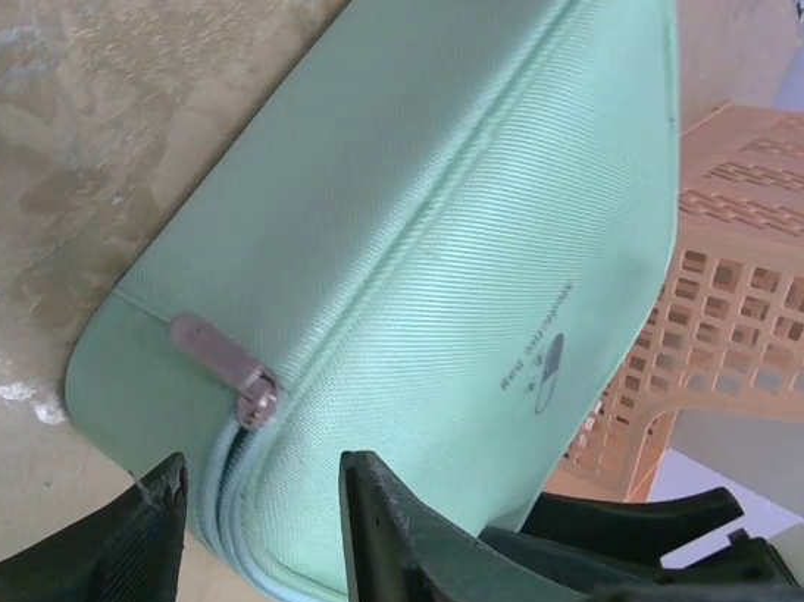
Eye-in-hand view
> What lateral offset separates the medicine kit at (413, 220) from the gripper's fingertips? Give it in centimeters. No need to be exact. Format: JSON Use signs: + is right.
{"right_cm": 4}
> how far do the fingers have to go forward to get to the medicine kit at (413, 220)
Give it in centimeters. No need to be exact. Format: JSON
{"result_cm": 7}
